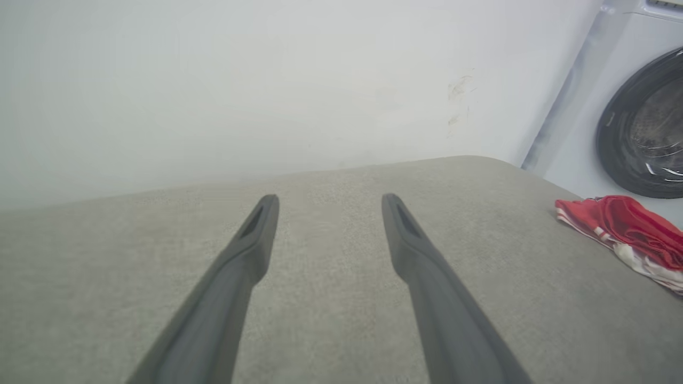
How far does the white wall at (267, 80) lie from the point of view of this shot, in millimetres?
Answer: 491 millimetres
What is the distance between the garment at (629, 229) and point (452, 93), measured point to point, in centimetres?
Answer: 49.9 centimetres
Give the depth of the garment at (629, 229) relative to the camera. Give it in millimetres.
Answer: 312 millimetres
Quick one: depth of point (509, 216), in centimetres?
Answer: 35.2 centimetres
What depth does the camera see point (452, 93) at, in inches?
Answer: 27.8 inches
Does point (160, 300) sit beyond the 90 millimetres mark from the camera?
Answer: Yes
